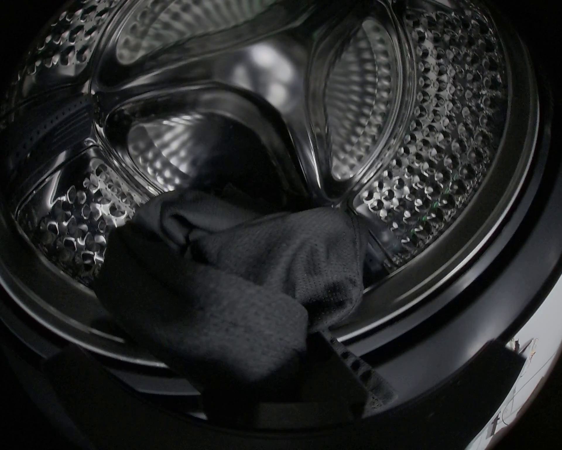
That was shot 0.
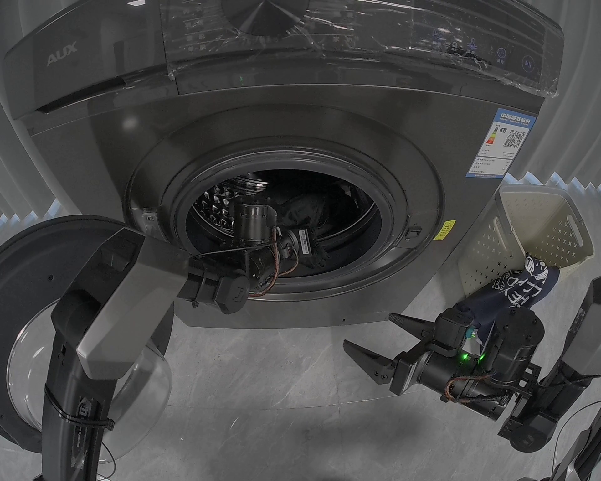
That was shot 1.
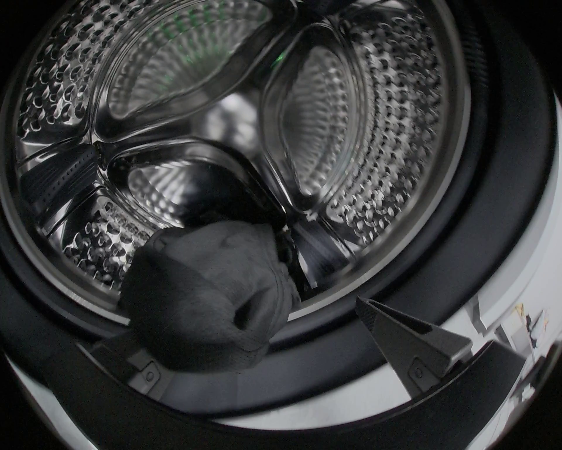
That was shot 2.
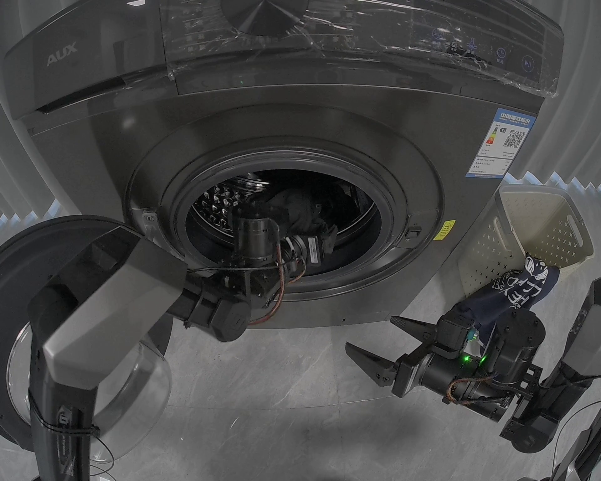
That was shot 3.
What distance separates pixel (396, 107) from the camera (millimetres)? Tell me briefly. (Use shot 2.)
Roughly 176 millimetres.
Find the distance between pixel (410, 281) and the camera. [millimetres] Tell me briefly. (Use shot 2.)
The camera is 98 millimetres from pixel (410, 281).
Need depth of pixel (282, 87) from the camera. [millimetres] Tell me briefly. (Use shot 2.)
It's 176 millimetres away.
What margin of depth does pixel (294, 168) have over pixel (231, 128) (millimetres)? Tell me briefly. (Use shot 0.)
It's 53 millimetres deeper.
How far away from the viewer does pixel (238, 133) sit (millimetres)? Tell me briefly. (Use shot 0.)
It's roughly 173 millimetres from the lens.
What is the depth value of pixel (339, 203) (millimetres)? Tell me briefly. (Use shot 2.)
I'd estimate 313 millimetres.
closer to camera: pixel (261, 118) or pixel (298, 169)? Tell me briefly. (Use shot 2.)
The closer one is pixel (261, 118).
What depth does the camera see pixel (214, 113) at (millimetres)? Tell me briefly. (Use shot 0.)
Its depth is about 152 millimetres.
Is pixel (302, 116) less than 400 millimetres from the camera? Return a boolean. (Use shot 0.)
true
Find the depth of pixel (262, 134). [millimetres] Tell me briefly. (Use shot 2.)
Close to 211 millimetres.
